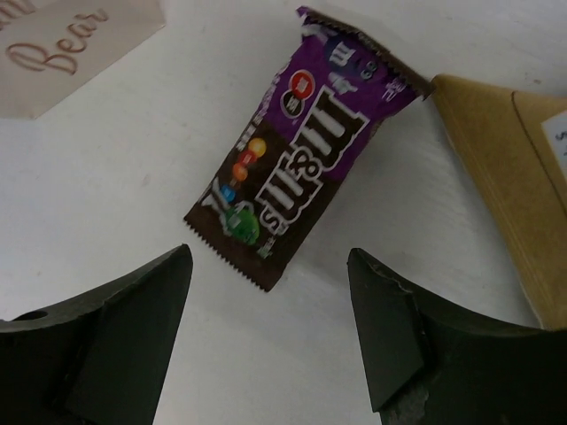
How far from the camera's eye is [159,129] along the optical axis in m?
0.19

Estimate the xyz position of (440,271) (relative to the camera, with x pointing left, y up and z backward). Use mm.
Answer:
(-74, -25, -163)

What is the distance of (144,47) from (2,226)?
0.557ft

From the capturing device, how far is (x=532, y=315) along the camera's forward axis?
15.5 cm

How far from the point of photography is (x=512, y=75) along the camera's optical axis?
138 mm

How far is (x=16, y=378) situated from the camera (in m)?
0.06

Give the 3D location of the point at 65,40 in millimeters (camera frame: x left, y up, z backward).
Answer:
(101, 82, -158)

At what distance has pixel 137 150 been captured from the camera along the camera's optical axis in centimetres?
19.7

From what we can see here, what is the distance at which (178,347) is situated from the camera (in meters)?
0.22

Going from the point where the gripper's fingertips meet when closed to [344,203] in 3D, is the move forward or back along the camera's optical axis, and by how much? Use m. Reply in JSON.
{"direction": "forward", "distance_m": 0.020}

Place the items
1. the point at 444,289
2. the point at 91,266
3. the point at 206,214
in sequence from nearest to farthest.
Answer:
the point at 444,289 → the point at 206,214 → the point at 91,266

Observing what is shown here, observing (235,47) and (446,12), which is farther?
(235,47)

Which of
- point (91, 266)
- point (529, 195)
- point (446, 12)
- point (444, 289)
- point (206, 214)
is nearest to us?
point (529, 195)

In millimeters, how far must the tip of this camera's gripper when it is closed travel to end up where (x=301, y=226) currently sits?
26

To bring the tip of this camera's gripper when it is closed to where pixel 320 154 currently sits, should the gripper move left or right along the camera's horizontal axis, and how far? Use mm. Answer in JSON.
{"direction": "right", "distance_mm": 22}

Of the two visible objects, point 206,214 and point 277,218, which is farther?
point 206,214

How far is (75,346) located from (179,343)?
163 mm

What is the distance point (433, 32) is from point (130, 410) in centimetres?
17.2

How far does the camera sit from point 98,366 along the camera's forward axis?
0.08 meters

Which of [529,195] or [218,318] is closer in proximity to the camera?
[529,195]

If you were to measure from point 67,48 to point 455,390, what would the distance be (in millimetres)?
202

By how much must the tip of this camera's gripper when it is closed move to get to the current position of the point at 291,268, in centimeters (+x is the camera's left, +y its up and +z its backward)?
(-1.1, -1.1, -3.5)

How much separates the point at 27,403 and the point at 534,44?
0.619 feet

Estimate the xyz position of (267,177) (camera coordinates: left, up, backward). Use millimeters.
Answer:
(8, 19, -165)

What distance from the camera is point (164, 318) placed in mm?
115

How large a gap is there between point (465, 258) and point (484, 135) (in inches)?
2.52

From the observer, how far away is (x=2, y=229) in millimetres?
243
